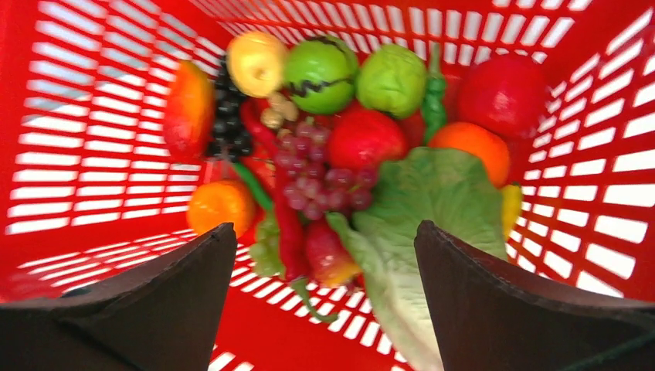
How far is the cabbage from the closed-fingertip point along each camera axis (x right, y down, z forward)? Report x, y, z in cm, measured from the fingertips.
(8.8, -1.5, 11.3)
